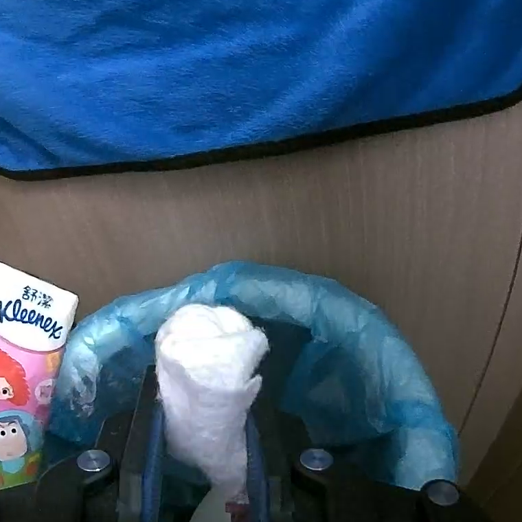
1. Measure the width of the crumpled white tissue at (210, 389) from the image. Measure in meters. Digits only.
0.023
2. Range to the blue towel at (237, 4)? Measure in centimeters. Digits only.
16.8
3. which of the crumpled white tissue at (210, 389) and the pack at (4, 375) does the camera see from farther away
pack
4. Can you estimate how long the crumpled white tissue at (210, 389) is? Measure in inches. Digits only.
1.8
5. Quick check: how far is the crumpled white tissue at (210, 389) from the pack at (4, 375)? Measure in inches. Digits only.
4.2
